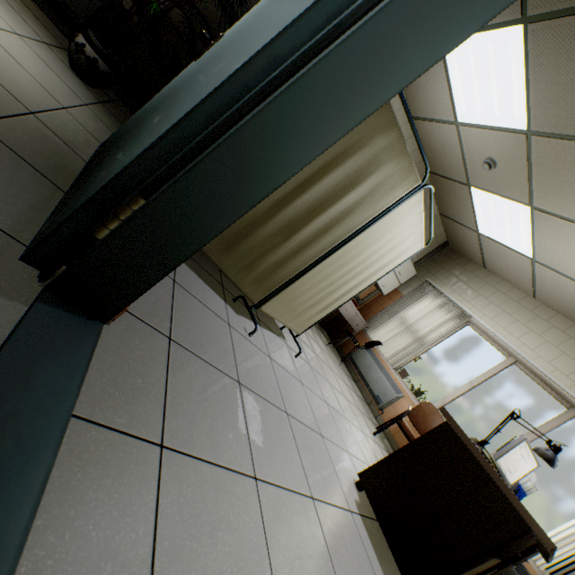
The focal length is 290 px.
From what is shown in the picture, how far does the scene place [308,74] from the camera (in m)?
0.75

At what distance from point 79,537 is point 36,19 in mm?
3991

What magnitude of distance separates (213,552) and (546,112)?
4.03 metres

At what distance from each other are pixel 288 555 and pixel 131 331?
105 cm

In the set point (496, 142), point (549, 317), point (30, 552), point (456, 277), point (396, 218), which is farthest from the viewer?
point (456, 277)

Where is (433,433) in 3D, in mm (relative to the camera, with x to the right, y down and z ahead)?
(1056, 1056, 2080)

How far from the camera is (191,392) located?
1209 mm

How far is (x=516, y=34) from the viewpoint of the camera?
2498mm

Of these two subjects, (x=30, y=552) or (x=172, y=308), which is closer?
(x=30, y=552)

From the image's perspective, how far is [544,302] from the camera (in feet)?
15.0

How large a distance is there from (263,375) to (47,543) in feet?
4.77

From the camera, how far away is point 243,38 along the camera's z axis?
1.09 metres

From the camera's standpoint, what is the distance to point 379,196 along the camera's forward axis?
2.07 meters

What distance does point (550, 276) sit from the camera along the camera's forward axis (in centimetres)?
407

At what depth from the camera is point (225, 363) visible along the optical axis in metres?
1.61

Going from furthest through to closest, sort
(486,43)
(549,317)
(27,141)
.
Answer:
(549,317) > (486,43) > (27,141)

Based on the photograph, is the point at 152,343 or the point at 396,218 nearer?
the point at 152,343

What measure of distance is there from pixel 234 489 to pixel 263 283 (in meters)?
1.38

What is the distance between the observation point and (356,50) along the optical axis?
752mm

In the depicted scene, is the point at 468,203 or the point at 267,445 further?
the point at 468,203

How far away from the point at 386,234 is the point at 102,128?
8.02 feet

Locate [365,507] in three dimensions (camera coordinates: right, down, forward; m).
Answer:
(0.56, 1.57, 2.06)

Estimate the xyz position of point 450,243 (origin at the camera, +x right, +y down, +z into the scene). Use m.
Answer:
(3.47, -0.95, 6.12)
